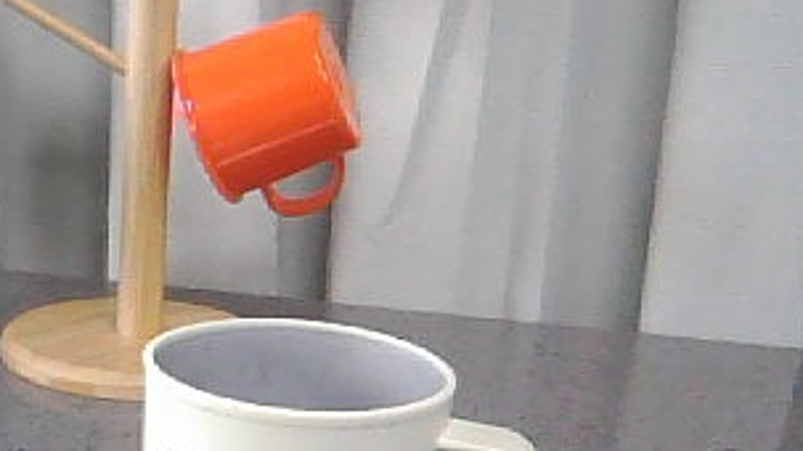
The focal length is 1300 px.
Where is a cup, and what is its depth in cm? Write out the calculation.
Location: (263, 99)
Opposite edges: (198, 147), (354, 96)
Size in the image = √((354 − 198)² + (147 − 96)²) = 164 px
Physical size ≈ 7.5 cm
Distance from the camera = focal length × physical size / size in the image = 1300 × 7.5 / 164 = 59.5 cm
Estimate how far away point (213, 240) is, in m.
0.78
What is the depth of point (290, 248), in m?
0.78
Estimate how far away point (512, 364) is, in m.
0.69
